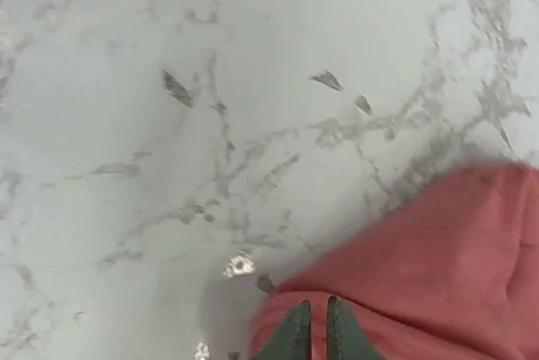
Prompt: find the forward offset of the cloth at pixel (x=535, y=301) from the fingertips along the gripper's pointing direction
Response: 3.0 inches.

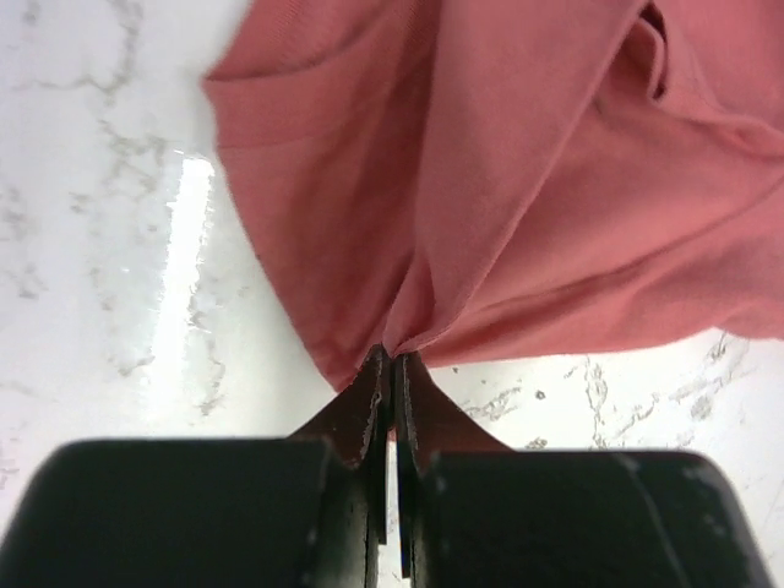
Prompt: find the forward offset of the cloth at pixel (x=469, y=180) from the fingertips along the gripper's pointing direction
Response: 1.7 inches.

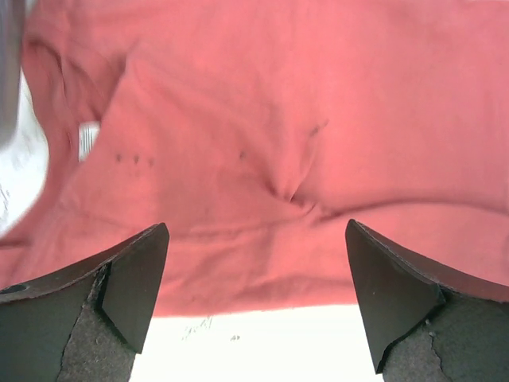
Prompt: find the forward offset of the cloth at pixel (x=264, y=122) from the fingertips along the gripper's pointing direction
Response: 6.5 inches.

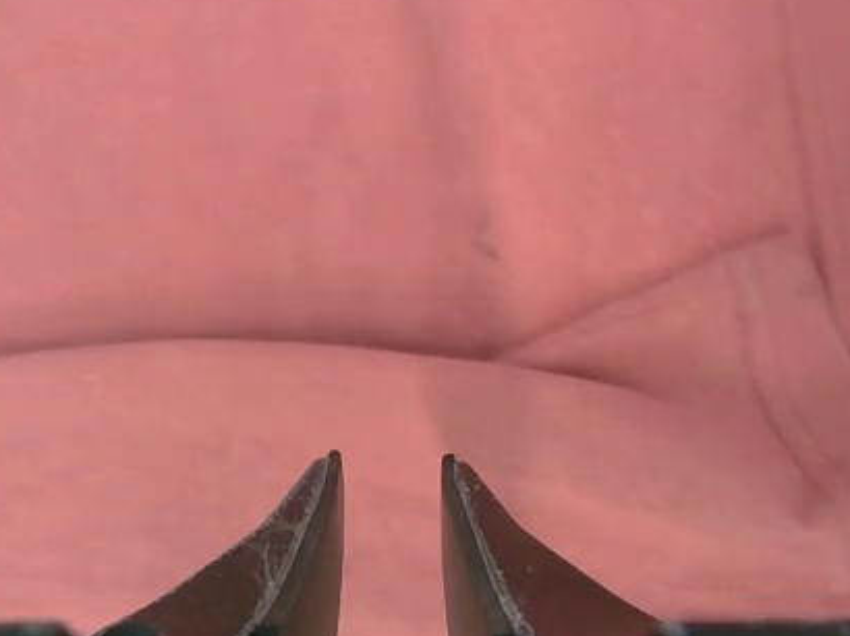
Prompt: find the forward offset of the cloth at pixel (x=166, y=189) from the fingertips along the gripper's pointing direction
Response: 4.2 inches.

